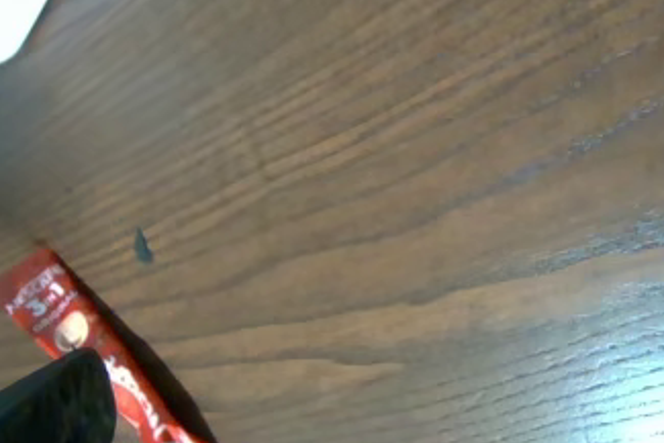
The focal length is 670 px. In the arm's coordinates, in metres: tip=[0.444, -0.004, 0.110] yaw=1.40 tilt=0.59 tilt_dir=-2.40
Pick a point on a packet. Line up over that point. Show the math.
Packet: at (43, 299)
Spot straight below the gripper: (620, 245)
Gap right in the picture ≈ -0.276 m
Gap up in the picture ≈ -0.054 m
Picture right, in the arm's axes = (cos(yaw), sin(yaw)) = (cos(1.40), sin(1.40)) = (0.170, 0.985)
Picture up, in the arm's axes = (-sin(yaw), cos(yaw)) = (-0.985, 0.170)
Move = gap right × picture right + gap up × picture up = -0.276 × (0.170, 0.985) + (-0.054) × (-0.985, 0.170) = (0.006, -0.281) m
Target = tip + move = (0.444, -0.004) + (0.006, -0.281) = (0.450, -0.285) m
Distance to move = √(0.006² + (-0.281)²) = 0.281 m
Lined up before the move (within 0.02 m)? 0.281 ≥ 0.02, so no
